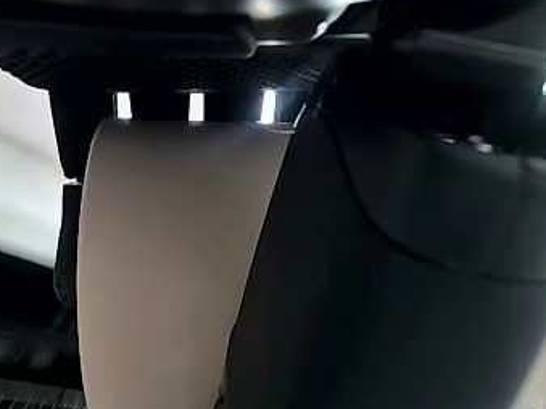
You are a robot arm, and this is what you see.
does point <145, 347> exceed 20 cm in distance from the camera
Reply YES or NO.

NO

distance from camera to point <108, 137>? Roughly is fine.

About 11 cm

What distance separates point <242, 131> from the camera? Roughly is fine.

About 11 cm

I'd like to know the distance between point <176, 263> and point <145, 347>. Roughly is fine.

About 2 cm

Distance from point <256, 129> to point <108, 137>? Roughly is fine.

About 3 cm

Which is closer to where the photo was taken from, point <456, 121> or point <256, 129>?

Point <456, 121>

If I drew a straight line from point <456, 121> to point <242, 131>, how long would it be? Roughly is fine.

About 6 cm

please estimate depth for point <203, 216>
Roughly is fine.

About 10 cm

